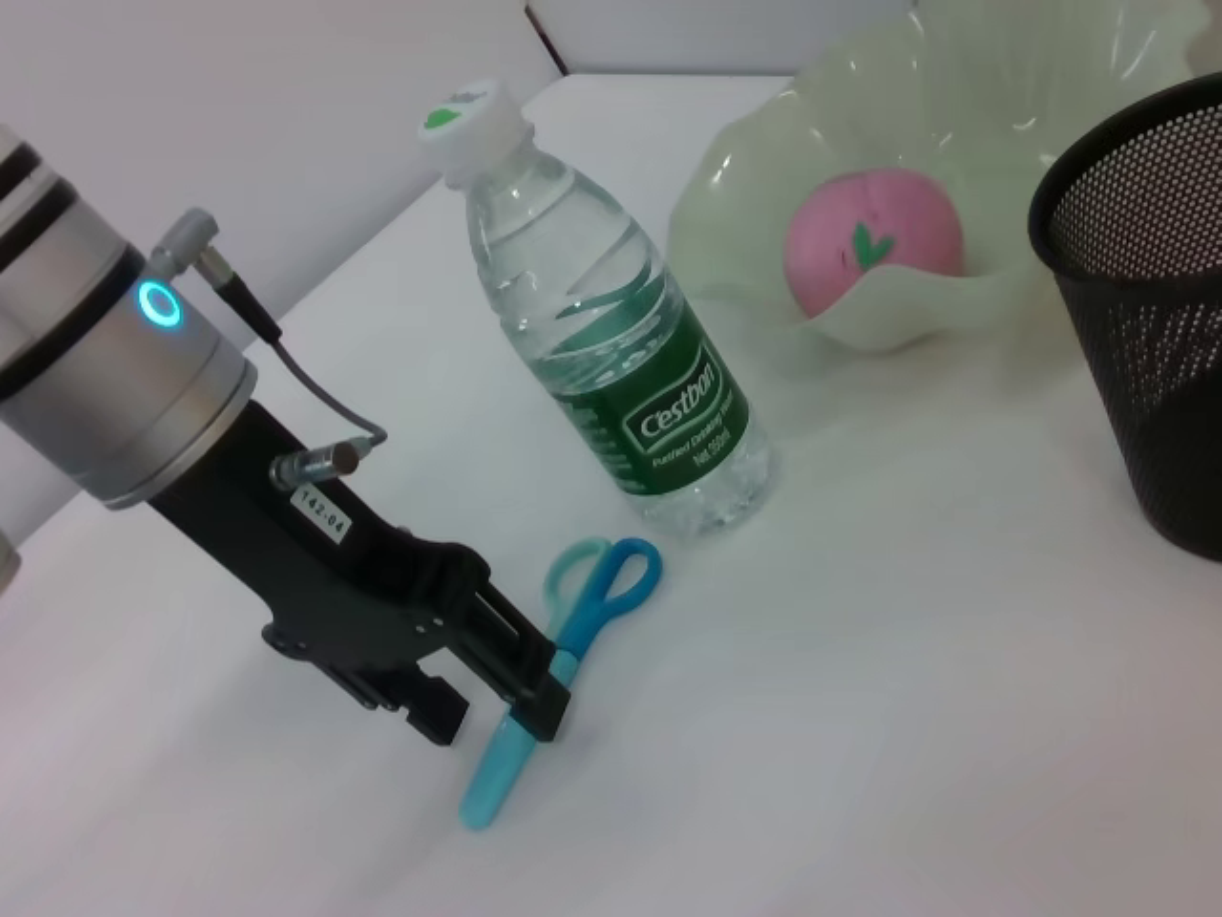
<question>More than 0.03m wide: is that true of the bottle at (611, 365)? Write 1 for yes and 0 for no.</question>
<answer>1</answer>
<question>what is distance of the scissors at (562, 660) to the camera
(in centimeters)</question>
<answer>41.3cm</answer>
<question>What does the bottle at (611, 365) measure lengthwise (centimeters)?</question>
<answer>18.0cm</answer>
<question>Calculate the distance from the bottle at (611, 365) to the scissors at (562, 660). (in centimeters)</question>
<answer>11.2cm</answer>
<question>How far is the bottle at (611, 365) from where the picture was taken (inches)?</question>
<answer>14.6in</answer>
